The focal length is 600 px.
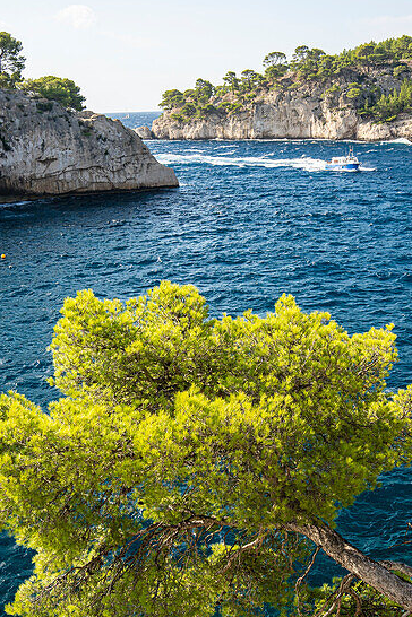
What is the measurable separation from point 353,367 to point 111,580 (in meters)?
6.24

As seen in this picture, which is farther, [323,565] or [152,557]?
[323,565]

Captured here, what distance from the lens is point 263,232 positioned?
73.7m

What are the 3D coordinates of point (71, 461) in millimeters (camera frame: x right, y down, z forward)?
(-2201, 2578, 10114)

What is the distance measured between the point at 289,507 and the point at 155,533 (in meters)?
2.65

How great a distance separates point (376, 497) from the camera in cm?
2324

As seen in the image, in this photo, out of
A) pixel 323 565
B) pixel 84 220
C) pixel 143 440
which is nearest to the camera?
pixel 143 440

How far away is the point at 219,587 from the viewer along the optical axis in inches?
446

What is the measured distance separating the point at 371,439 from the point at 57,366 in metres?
6.56

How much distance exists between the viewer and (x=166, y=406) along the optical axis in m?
11.8

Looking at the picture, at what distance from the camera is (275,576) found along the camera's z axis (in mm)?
11881

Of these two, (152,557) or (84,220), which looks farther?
(84,220)

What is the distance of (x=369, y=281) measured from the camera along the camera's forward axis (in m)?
51.0

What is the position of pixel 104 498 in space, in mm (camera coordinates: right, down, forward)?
(-1779, 3414, 10688)

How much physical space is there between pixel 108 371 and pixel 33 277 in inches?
1858

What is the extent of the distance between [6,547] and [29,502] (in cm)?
1500

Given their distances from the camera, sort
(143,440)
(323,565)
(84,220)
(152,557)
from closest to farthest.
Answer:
(143,440) → (152,557) → (323,565) → (84,220)

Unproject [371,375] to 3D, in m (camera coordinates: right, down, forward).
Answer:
(3.43, 1.41, 12.05)

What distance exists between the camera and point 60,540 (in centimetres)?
1019

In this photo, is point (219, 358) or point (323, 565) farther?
point (323, 565)

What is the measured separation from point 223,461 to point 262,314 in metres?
32.4

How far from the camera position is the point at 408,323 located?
132 ft

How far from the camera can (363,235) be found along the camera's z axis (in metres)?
68.6
